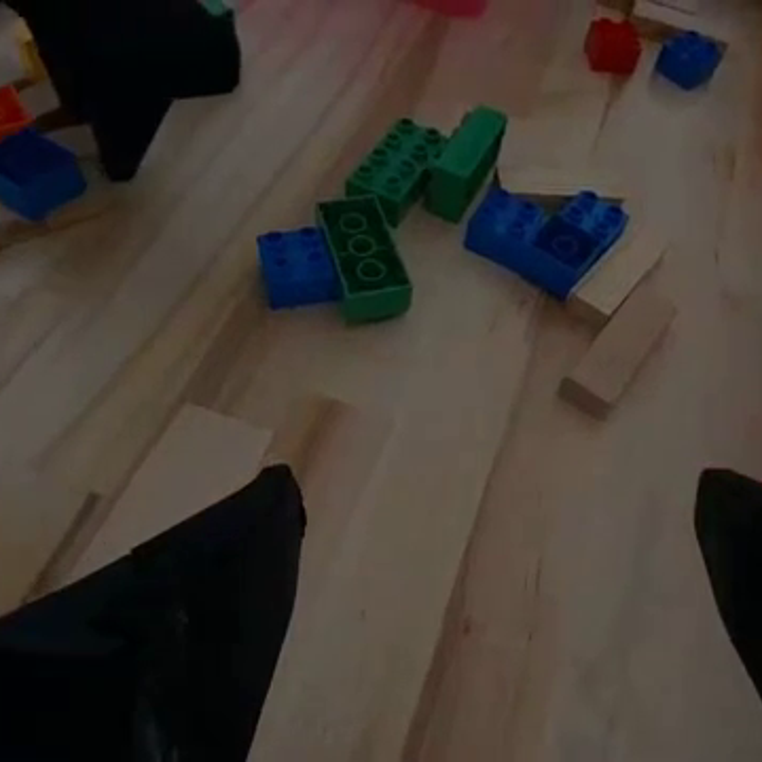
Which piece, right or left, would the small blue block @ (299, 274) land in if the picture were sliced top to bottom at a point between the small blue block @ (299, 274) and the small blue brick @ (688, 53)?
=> left
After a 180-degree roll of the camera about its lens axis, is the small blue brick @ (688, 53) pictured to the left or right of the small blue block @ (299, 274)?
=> left
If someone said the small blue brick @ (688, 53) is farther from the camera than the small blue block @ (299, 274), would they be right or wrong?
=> right
